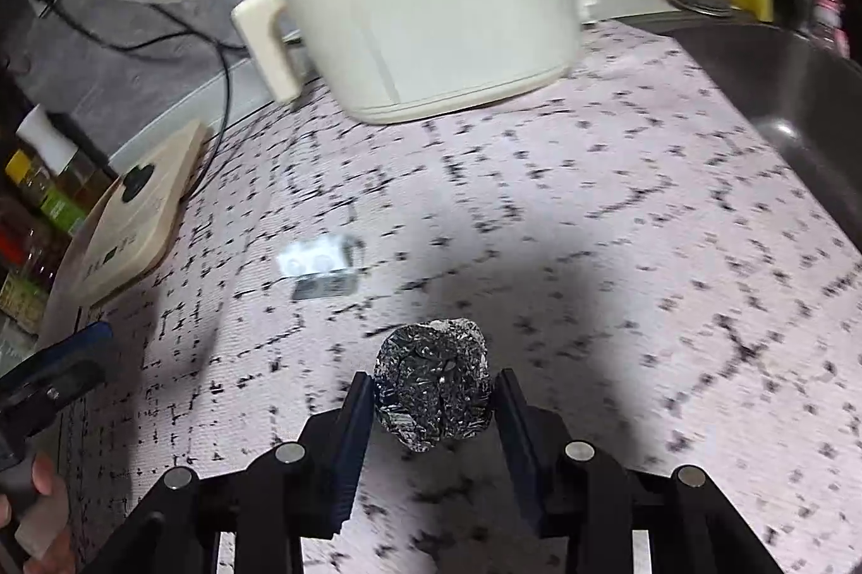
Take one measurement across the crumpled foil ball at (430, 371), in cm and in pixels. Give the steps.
Physical span ≈ 3.8 cm
Endpoints: (423, 323), (441, 442)
Apparent span = √((441 - 423)² + (442 - 323)²) = 120 px
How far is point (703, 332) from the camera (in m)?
0.14
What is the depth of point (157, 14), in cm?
28.3
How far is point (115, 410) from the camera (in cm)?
21.7
